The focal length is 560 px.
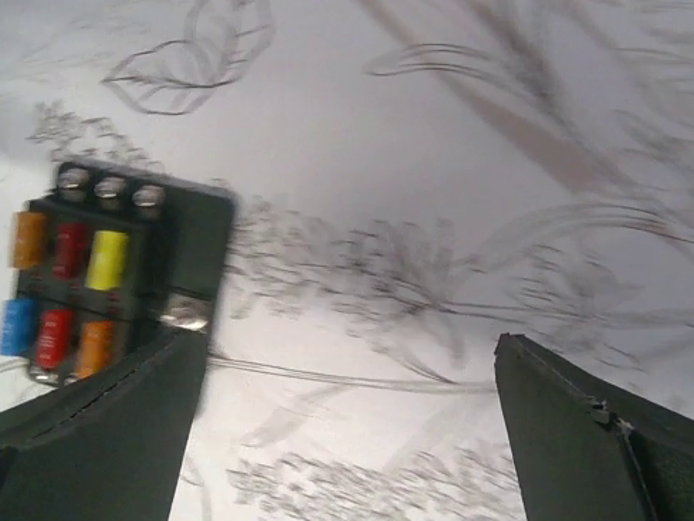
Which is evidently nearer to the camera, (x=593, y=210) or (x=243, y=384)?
(x=593, y=210)

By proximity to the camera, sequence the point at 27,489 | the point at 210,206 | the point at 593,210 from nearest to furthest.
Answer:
the point at 27,489 < the point at 593,210 < the point at 210,206

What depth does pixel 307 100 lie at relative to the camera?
0.639 feet

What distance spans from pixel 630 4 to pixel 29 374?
252 millimetres

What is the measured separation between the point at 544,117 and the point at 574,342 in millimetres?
75

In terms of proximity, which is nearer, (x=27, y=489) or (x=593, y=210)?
(x=27, y=489)

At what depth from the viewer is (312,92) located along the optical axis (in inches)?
7.65

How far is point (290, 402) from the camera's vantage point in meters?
0.203

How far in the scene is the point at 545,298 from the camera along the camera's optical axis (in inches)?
7.29

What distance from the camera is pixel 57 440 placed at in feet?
0.252

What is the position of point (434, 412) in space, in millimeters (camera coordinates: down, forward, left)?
(53, 194, -31)

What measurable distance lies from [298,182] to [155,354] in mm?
94

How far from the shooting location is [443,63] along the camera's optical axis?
18.6 centimetres

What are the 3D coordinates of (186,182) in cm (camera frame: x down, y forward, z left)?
(-2.8, 20.5, 5.8)

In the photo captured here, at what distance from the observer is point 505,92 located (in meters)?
0.183

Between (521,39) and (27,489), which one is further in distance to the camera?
(521,39)

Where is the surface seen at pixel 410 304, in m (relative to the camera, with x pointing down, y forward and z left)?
(0.015, 0.193, -0.022)

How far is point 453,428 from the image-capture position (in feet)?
0.633

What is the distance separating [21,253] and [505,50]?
0.172m

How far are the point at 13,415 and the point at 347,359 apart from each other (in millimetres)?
123

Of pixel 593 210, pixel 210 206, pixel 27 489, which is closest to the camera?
pixel 27 489

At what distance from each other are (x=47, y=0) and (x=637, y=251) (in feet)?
0.747

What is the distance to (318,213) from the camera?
0.645 ft
